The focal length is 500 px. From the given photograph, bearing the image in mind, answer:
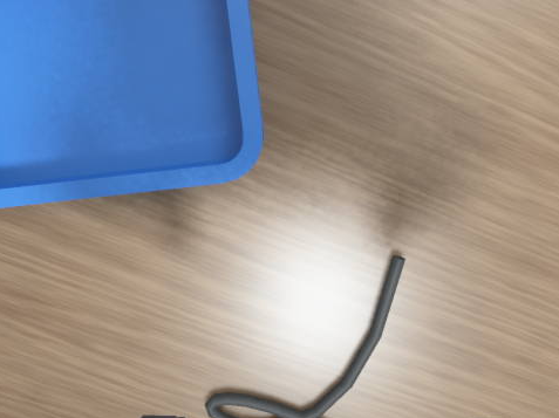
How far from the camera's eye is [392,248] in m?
0.174

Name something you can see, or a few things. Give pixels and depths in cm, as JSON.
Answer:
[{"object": "tray", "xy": [113, 88], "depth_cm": 15.8}]

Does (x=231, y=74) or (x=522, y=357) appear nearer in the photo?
(x=231, y=74)

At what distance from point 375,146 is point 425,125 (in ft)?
0.058

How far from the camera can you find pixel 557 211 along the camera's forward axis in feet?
0.562

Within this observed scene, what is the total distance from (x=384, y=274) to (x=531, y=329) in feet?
0.188

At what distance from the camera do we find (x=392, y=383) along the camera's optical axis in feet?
0.607

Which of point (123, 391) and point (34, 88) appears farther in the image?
point (123, 391)

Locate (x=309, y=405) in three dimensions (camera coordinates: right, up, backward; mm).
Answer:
(11, -73, -187)

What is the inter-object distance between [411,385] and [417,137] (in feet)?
0.297

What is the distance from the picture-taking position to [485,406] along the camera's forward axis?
0.187m

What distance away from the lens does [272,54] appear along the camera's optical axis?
0.523ft

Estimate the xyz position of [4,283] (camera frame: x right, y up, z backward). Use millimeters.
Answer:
(-96, -26, -175)

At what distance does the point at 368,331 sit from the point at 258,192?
0.064 meters

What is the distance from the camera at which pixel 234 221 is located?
171mm

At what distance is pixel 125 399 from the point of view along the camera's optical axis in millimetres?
186

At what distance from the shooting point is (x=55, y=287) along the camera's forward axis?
0.577ft
